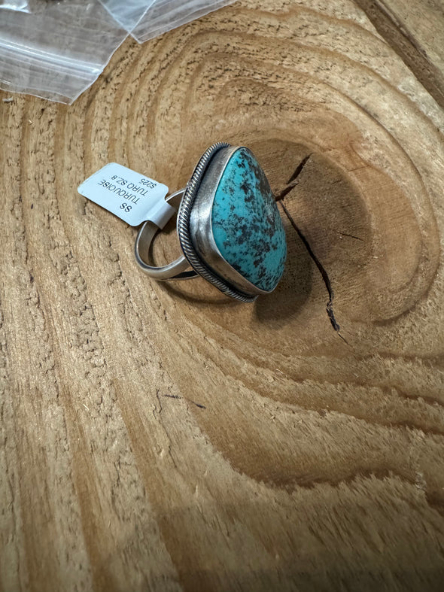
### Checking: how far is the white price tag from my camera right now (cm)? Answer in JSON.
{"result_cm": 13.6}

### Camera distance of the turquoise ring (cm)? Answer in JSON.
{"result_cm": 11.8}

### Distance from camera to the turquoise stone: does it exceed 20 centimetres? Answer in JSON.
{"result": false}

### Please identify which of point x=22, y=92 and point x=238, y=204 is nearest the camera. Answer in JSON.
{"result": "point x=238, y=204"}

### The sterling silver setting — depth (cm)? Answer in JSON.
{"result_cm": 11.9}

